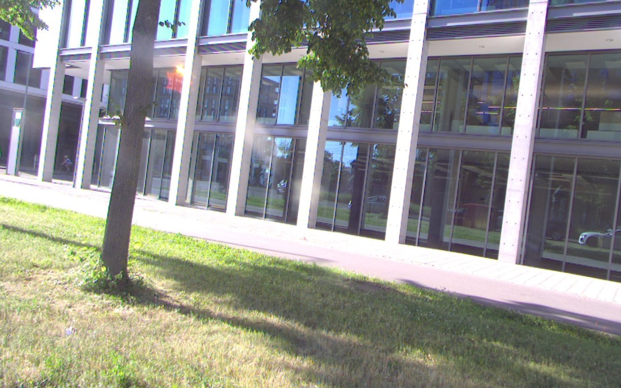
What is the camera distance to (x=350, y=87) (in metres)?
6.77

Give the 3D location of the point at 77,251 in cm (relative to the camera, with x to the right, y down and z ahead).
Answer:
(-366, 88, 797)

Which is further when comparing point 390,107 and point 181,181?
point 390,107

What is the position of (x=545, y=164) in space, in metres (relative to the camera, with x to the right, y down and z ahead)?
(8.22, -1.01, 15.78)

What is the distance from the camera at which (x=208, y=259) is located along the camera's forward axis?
8738mm

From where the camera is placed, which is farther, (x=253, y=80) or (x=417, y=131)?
(x=253, y=80)

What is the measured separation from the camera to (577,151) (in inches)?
539

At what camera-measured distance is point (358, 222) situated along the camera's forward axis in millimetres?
20342

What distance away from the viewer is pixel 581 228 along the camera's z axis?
13.6 metres

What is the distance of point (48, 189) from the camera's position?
2443 centimetres

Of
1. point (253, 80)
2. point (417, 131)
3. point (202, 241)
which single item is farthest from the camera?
point (253, 80)

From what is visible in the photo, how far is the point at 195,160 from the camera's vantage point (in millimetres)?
27283

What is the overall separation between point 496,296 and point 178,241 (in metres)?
6.88

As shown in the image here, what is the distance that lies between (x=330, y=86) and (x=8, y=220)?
7349 mm

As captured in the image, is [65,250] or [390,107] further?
[390,107]

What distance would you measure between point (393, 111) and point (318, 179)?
1764 cm

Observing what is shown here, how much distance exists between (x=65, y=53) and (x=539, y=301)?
29120 mm

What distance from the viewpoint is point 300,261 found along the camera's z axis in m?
9.63

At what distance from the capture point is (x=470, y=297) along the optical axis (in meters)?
8.13

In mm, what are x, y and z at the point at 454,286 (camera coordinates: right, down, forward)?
(2830, 1748, 9050)

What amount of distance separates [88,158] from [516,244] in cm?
2278

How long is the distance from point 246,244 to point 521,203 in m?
7.69

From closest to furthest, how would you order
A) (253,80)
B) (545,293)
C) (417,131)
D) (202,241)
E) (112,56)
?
(545,293)
(202,241)
(417,131)
(253,80)
(112,56)
